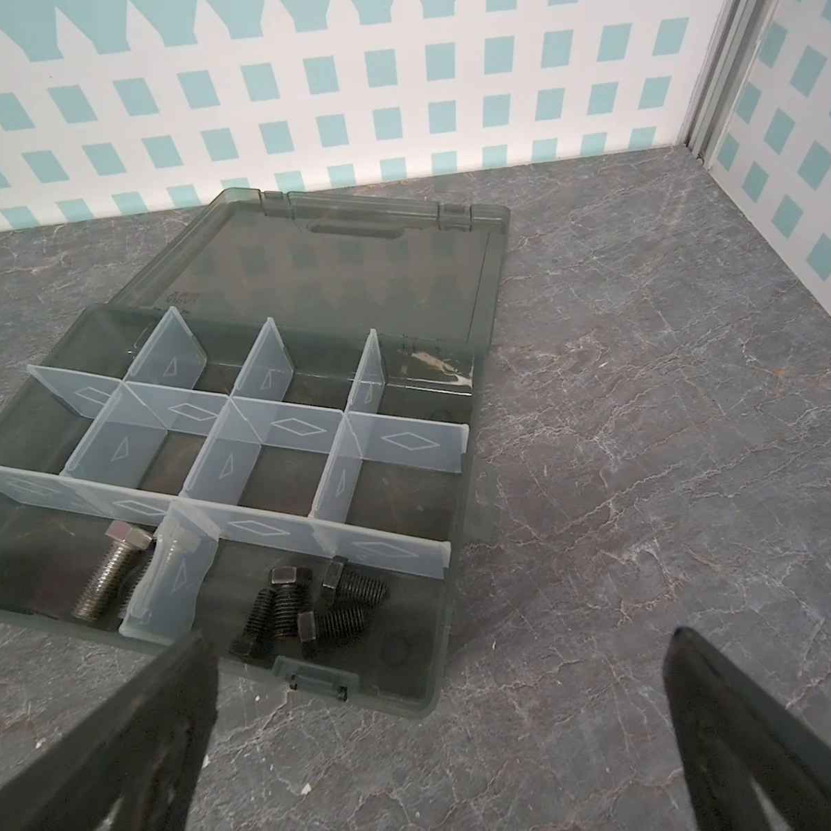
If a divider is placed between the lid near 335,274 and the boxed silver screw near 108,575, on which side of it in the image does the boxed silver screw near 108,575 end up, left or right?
left

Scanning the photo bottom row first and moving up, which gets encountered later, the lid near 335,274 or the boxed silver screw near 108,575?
the lid

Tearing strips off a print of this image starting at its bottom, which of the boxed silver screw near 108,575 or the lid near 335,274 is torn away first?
the boxed silver screw

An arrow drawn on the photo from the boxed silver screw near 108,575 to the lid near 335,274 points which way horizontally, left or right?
right

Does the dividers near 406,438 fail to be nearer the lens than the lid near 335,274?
no

